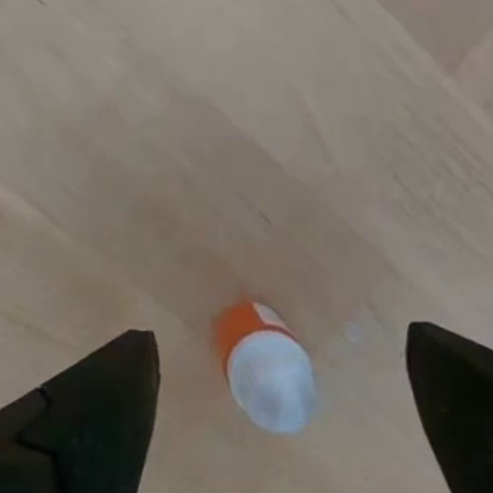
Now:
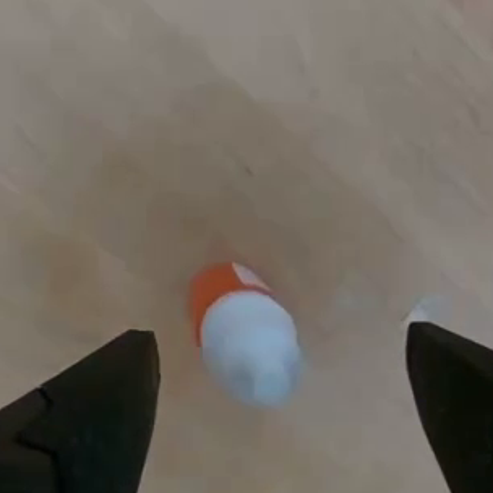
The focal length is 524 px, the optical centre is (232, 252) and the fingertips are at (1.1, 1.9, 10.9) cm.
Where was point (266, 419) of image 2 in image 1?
[286, 447]
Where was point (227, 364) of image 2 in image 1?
[251, 394]
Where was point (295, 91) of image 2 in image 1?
[305, 147]
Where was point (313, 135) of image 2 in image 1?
[321, 185]
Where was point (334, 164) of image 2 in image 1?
[340, 211]
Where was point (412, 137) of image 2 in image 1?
[411, 187]
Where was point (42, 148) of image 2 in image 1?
[86, 200]
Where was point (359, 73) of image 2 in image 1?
[361, 131]
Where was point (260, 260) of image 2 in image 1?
[275, 297]
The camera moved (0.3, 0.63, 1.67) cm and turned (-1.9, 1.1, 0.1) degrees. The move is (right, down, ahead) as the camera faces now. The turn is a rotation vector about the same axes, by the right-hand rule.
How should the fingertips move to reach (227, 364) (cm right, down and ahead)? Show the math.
Same point in image 1: (251, 394)
Lens distortion: small
With the camera's turn undone = (251, 394) rotated by (1.9, -1.1, -0.1) degrees = (241, 375)
Disparity in x = 241 − 227 = 14 px
Pixels from centre = 241 − 232 = 9 px
Depth = (focal length × move right − pixels from centre × move ahead) / disparity = (524 × 0.3 − 9 × 1.67) / 14 = (157.2 − 15.03) / 14 = 142.17 / 14 = 10.2 cm
Right of the camera = (x − centre x) × depth / focal length = (227 − 232) × 10.2 / 524 = -0.1 cm
Down from the camera = (y − centre y) × depth / focal length = (364 − 252) × 10.2 / 524 = 2.2 cm
From the fingertips = (right, down, depth) − fingertips = (-0.1, 2.2, 10.2) − (1.1, 1.9, 10.9) = (-1.2, 0.3, -0.7) cm
Between the fingers? yes
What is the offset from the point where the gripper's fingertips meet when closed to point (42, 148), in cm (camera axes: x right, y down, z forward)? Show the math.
Same point in image 1: (86, 200)
Lens distortion: small
With the camera's turn undone = (86, 200) rotated by (1.9, -1.1, -0.1) degrees = (74, 182)
Disparity in y = 182 − 148 = 34 px
Pixels from centre = 182 − 252 = -70 px
Depth = (focal length × move down − pixels from centre × move ahead) / disparity = (524 × 0.63 − (-70) × 1.67) / 34 = (330.12 − (-116.9)) / 34 = 447.02 / 34 = 13.1 cm
Right of the camera = (x − centre x) × depth / focal length = (42 − 232) × 13.1 / 524 = -4.8 cm
Down from the camera = (y − centre y) × depth / focal length = (148 − 252) × 13.1 / 524 = -2.6 cm
From the fingertips = (right, down, depth) − fingertips = (-4.8, -2.6, 13.1) − (1.1, 1.9, 10.9) = (-5.9, -4.5, 2.2) cm
Between the fingers? no
